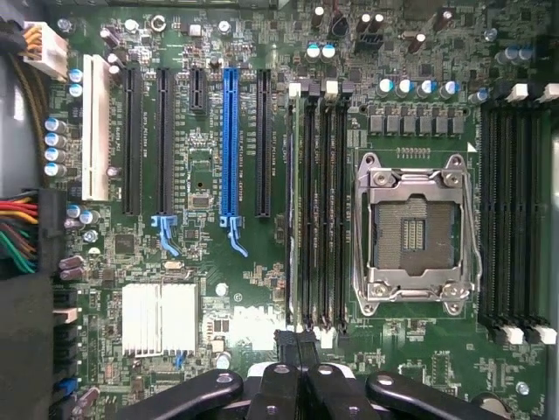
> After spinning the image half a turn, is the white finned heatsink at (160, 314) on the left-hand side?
No
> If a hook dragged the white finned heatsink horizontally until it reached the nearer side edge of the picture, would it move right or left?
Left
